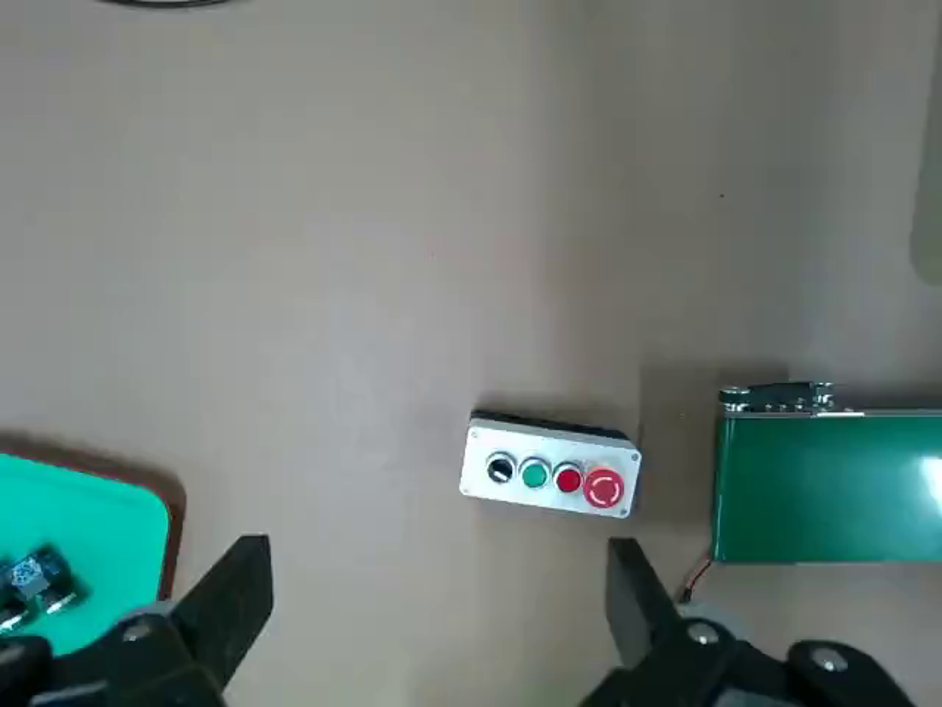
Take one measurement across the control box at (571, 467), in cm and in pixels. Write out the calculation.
Real size ≈ 16.8 cm
Endpoints: (465, 452), (636, 477)
Apparent size = √((636 - 465)² + (477 - 452)²) = 173 px
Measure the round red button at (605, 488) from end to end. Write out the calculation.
Real size ≈ 3.7 cm
Endpoints: (583, 488), (623, 488)
Apparent size = 623 - 583 = 40 px
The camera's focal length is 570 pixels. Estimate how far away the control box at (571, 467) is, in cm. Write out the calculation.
Distance from the camera = focal length × real size / apparent size = 570 × 16.8 / 173 = 55.4 cm
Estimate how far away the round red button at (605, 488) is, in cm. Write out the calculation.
Distance from the camera = focal length × real size / apparent size = 570 × 3.7 / 40 = 52.7 cm
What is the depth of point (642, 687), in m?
0.077
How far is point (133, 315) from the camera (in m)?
0.605
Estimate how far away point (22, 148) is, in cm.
57.6
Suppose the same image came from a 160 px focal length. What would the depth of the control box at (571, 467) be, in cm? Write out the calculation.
Distance from the camera = focal length × real size / apparent size = 160 × 16.8 / 173 = 15.5 cm
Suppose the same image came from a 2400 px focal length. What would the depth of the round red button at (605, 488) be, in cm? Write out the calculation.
Distance from the camera = focal length × real size / apparent size = 2400 × 3.7 / 40 = 222.0 cm
